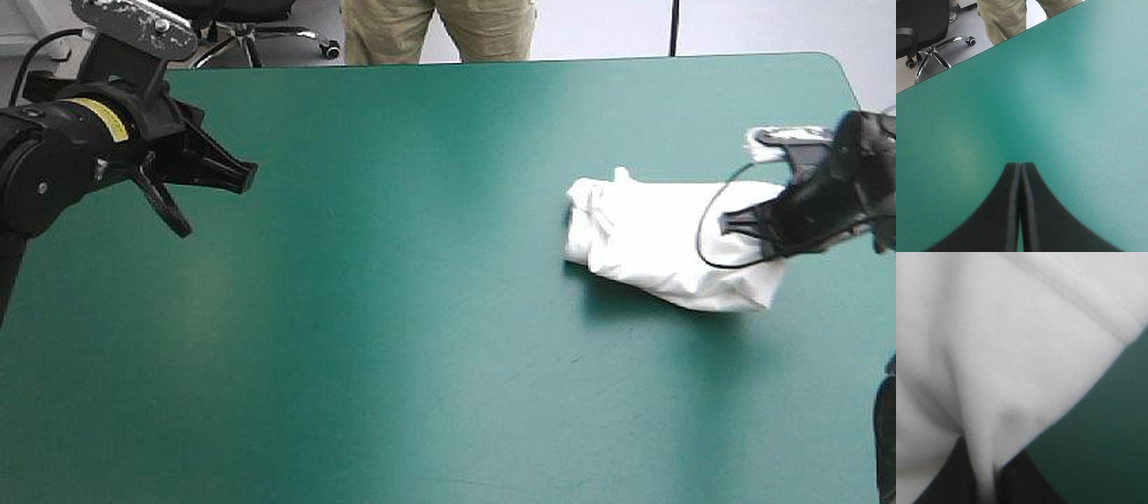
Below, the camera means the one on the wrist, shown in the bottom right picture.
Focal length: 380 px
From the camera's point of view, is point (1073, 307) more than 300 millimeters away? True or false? false
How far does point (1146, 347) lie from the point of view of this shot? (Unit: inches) 7.7 inches
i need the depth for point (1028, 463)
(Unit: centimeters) 10.2 centimeters
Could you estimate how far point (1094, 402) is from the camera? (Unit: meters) 0.201 meters
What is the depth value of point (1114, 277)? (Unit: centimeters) 13.6 centimeters
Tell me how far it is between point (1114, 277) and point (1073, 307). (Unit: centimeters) 1.8 centimeters
